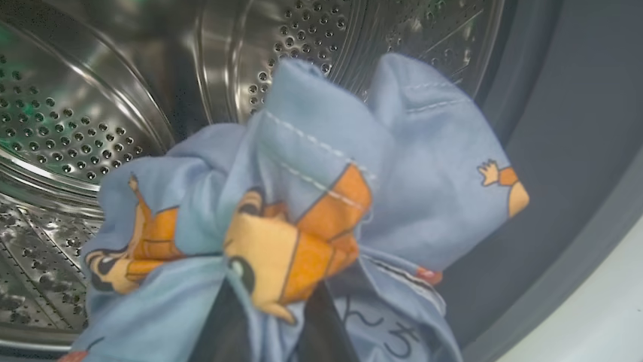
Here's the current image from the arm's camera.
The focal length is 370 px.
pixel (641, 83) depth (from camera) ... 12.0 cm
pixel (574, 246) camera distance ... 13.9 cm
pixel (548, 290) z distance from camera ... 14.4 cm
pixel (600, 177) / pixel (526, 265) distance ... 4.2 cm
